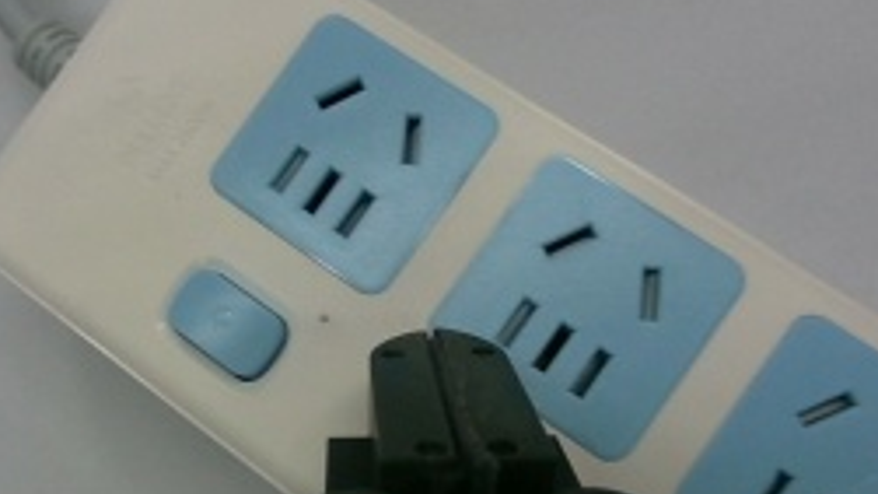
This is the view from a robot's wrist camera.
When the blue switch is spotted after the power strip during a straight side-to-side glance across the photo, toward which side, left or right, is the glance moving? Left
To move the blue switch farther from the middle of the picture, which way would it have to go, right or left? Left
